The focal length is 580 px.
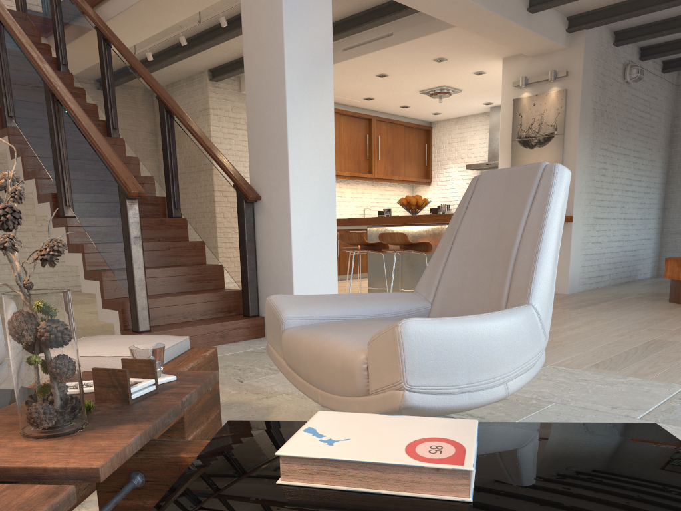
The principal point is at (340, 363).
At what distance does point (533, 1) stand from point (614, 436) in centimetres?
608

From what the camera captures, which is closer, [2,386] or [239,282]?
[2,386]

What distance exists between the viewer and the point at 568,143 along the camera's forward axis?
263 inches

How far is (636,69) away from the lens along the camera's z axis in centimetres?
715

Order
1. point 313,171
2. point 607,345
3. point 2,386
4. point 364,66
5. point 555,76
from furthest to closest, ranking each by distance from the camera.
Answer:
point 364,66 → point 555,76 → point 313,171 → point 607,345 → point 2,386

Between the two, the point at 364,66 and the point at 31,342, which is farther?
the point at 364,66

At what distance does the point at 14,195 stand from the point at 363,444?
698 mm

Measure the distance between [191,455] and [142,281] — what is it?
2779 mm

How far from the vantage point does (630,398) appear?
2.64m

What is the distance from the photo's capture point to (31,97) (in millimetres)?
4448

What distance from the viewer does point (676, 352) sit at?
3.61 meters

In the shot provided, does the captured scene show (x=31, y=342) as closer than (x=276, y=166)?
Yes

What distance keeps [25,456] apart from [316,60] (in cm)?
374

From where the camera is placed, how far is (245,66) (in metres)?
4.09

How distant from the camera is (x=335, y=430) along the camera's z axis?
1.09m

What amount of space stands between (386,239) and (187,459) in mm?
4508

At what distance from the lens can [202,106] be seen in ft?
27.2

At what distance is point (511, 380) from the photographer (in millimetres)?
1767

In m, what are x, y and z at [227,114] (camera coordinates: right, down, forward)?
(-1.63, -3.60, 8.40)

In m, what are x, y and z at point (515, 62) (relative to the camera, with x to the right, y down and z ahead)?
(2.10, -3.61, 6.96)

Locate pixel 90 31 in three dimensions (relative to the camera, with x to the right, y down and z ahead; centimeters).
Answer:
(-236, -313, 547)

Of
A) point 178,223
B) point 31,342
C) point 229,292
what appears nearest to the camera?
point 31,342

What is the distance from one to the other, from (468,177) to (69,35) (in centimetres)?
705
